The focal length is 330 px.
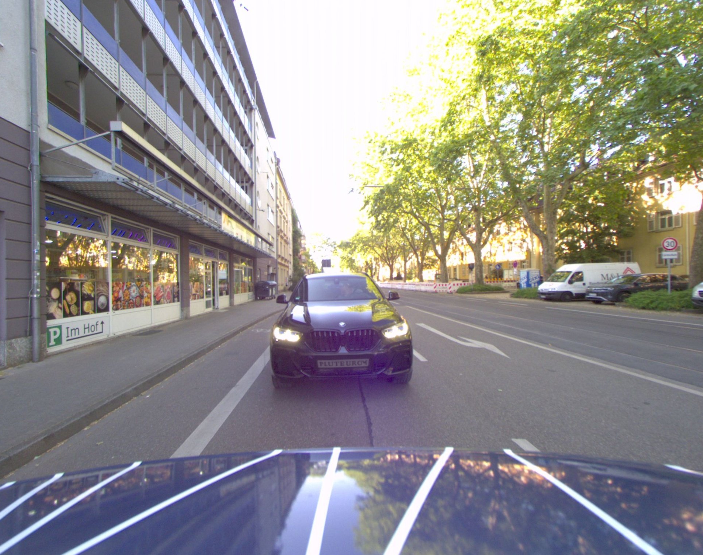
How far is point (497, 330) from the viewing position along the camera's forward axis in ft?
33.2

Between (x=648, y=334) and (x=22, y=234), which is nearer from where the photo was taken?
(x=22, y=234)

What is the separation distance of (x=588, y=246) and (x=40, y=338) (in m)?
39.0

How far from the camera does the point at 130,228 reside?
897 cm

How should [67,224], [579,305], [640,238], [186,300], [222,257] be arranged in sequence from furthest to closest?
[640,238], [579,305], [222,257], [186,300], [67,224]

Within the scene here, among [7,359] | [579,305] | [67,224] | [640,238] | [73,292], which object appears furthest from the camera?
[640,238]

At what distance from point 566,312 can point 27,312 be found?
1770 centimetres

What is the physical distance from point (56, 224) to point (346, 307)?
691 cm

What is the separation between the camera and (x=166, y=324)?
1050 centimetres

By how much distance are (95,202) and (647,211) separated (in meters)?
38.6

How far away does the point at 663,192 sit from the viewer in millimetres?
29132

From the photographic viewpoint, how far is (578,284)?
67.9ft

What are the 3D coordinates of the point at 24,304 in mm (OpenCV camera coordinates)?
(-5413, 454, 5236)

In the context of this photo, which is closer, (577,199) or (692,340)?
(692,340)

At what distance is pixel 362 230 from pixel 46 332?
69.1 meters

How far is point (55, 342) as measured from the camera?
605 centimetres

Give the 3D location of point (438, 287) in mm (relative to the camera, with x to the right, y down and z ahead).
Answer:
(11160, 1302, 43675)

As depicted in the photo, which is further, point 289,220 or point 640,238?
point 289,220

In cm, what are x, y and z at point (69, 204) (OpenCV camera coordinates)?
(-558, -144, 633)

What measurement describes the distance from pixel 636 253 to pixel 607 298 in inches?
710

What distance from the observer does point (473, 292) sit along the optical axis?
33.6 metres

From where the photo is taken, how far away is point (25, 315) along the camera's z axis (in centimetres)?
527

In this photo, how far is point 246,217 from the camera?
21993mm
